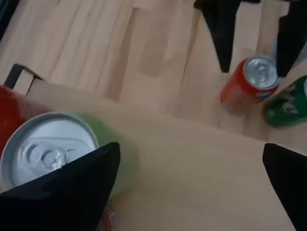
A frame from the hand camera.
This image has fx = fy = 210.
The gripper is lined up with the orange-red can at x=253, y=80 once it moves 0.097 metres to the right and 0.006 metres up.
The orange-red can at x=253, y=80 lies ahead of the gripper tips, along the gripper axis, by 0.186 metres.
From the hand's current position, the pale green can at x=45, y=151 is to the left.
